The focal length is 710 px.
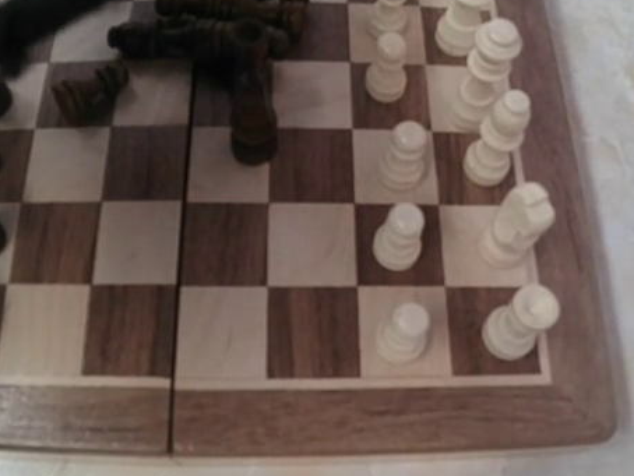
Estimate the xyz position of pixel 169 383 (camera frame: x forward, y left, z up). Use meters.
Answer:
(0.218, 0.046, -0.045)

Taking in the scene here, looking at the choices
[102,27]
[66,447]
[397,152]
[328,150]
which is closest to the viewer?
[66,447]

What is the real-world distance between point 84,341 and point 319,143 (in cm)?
10.6

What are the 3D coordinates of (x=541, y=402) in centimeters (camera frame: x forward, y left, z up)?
(22.0, -7.2, -5.3)

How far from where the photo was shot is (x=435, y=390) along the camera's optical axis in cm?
22.0

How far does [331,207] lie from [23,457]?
138 millimetres

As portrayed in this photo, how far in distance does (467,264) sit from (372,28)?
102 mm

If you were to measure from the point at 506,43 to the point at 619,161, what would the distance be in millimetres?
100

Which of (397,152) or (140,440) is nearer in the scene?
(140,440)

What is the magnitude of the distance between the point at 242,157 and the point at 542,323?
0.116 m

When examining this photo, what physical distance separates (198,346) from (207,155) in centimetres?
7.0

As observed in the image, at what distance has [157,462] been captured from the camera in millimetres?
232

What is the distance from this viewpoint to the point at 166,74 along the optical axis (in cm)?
26.6

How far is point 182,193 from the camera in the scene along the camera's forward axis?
245 millimetres

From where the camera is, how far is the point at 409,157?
23.2cm

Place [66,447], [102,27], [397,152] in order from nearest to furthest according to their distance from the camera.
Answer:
1. [66,447]
2. [397,152]
3. [102,27]

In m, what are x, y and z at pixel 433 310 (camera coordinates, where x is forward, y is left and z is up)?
(0.231, -0.038, -0.024)

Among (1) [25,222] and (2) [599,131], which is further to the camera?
(2) [599,131]

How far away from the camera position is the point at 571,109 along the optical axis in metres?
0.298

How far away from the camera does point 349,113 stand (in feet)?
0.857

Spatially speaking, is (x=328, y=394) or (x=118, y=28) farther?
(x=118, y=28)

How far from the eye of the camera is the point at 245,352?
0.223 metres

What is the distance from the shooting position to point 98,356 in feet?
0.725
